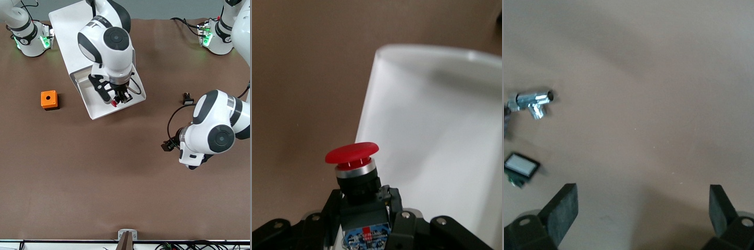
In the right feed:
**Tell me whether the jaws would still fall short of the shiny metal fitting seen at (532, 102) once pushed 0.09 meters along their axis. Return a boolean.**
True

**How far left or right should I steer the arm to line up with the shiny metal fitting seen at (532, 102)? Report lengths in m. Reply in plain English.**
The horizontal offset in the image from the tool tip to the shiny metal fitting seen at (532, 102) is 0.161 meters left.

